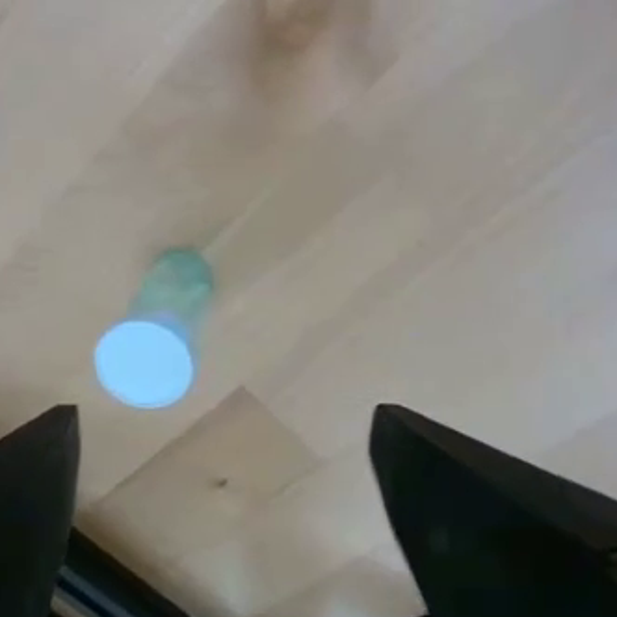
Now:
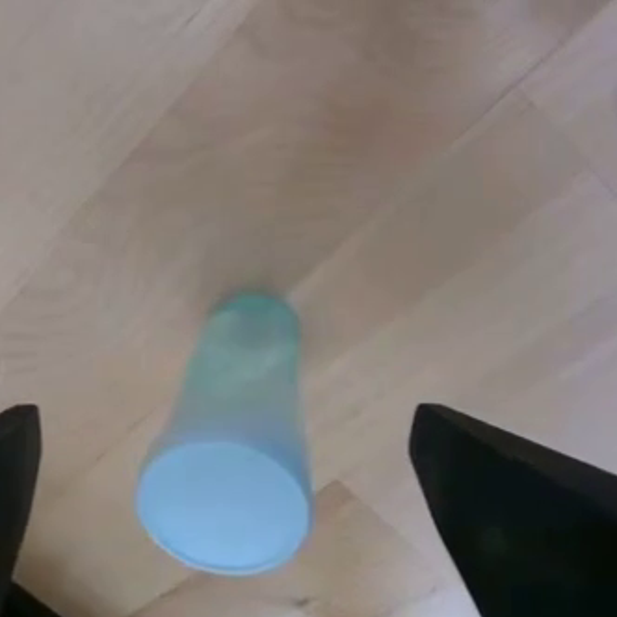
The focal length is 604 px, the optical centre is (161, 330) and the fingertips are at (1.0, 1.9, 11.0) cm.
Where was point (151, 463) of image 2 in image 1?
[101, 338]
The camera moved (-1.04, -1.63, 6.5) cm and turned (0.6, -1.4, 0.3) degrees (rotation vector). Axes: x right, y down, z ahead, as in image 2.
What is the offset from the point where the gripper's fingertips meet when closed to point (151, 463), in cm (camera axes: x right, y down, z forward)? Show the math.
In image 1: (101, 338)
Lens distortion: small
Without the rotation = (101, 338) rotated by (-0.6, 1.4, -0.3) degrees = (116, 345)
Disparity in y = 345 - 463 = -118 px
Pixels from centre = 345 - 330 = 15 px
Depth = (focal length * move down - pixels from centre * move ahead) / disparity = (604 * (-1.63) - 15 * 6.5) / (-118) = (-984.52 - 97.5) / (-118) = -1082.02 / (-118) = 9.2 cm
Right of the camera = (x - centre x) * depth / focal length = (151 - 161) * 9.2 / 604 = -0.2 cm
Down from the camera = (y - centre y) * depth / focal length = (463 - 330) * 9.2 / 604 = 2.0 cm
Offset = (right, down, depth) - fingertips = (-0.2, 2.0, 9.2) - (1.0, 1.9, 11.0) = (-1.2, 0.1, -1.8) cm
Would closing now pinch that exact spot? yes
